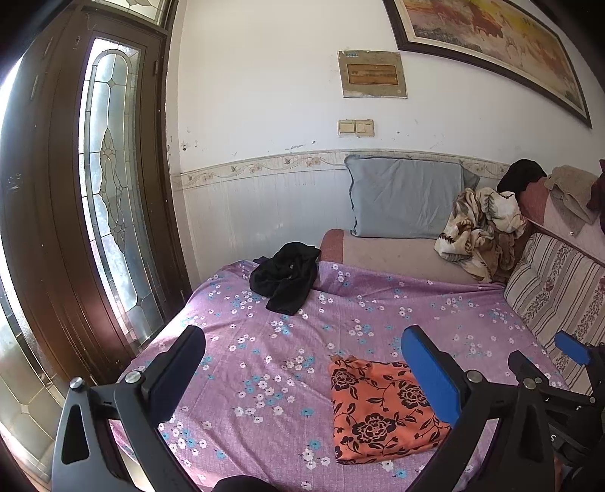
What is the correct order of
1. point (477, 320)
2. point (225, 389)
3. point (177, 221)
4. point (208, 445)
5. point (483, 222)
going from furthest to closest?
1. point (177, 221)
2. point (483, 222)
3. point (477, 320)
4. point (225, 389)
5. point (208, 445)

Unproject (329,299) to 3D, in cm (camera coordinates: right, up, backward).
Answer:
(10.4, -14.9, -86.8)

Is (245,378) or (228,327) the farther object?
(228,327)

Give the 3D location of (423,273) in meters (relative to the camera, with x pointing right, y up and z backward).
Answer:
(0.484, -0.052, -0.835)

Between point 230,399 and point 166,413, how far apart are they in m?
0.50

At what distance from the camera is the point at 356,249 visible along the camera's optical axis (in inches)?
37.14

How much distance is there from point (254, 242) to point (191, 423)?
3.288 ft

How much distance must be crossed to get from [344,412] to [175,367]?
416mm

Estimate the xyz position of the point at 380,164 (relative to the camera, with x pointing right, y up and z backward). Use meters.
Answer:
(0.348, 0.426, -0.926)

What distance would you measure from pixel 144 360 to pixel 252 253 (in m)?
0.84

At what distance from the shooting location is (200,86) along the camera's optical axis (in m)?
0.98

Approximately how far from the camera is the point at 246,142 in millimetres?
1080

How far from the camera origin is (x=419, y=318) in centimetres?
72.2

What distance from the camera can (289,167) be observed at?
108.9 centimetres

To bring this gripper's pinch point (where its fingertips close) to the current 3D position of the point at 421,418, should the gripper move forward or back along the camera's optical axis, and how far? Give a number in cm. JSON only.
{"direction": "forward", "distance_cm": 20.3}

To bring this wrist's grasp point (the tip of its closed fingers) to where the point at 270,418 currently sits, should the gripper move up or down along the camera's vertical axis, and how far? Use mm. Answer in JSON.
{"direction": "down", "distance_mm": 308}

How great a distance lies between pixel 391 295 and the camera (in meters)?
0.86

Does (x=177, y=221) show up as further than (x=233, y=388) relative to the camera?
Yes

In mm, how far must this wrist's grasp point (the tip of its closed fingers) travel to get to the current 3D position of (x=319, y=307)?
729

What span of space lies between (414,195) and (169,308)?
1398 millimetres

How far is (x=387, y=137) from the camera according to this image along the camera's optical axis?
0.95 meters

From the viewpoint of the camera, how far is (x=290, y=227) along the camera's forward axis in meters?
1.20

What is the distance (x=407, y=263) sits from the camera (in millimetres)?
864

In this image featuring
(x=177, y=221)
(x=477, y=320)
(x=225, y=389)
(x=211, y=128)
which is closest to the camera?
(x=225, y=389)

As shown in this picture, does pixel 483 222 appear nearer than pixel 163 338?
No

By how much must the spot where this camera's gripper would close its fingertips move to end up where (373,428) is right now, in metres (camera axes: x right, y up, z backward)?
(0.133, -0.277, -0.202)

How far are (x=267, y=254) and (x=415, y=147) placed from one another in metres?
0.97
